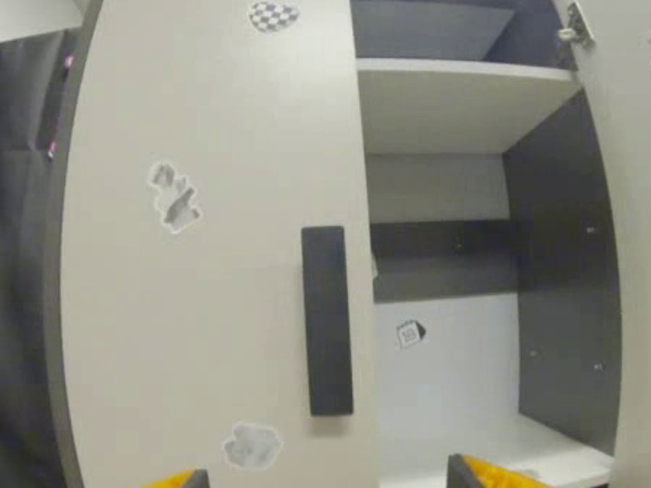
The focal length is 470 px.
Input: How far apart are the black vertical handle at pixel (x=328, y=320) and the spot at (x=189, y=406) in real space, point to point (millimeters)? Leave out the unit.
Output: 142
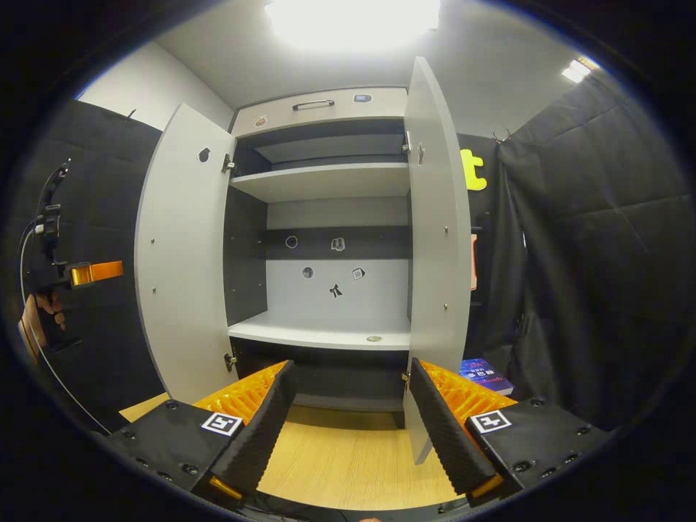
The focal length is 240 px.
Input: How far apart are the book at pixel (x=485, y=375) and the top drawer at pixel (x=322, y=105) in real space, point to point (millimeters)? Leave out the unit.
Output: 998
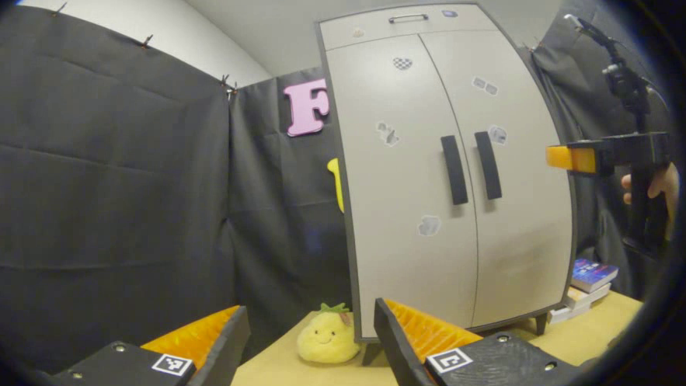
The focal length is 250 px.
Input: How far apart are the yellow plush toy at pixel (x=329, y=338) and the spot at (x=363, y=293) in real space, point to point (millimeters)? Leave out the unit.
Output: 225
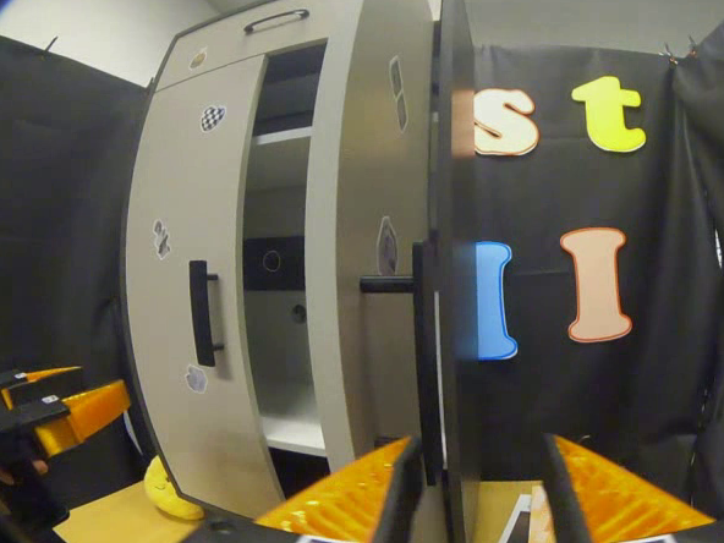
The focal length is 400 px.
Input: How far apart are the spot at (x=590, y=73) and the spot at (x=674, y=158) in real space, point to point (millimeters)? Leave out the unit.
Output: 385
